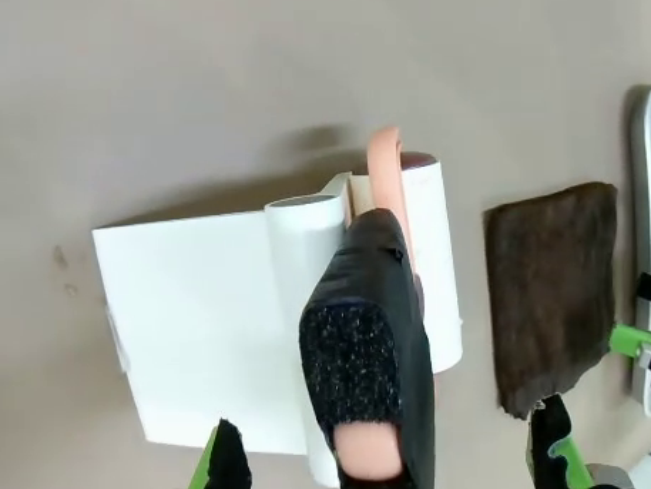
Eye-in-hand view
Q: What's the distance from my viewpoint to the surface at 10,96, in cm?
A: 18.1 centimeters
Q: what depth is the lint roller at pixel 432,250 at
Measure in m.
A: 0.229 meters
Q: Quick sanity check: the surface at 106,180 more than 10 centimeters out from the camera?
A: yes
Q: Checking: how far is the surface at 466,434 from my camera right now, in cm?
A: 34.7 centimeters
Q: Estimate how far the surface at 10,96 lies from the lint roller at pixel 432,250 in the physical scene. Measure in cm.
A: 19.6 centimeters
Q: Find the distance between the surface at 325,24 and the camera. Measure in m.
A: 0.254 meters
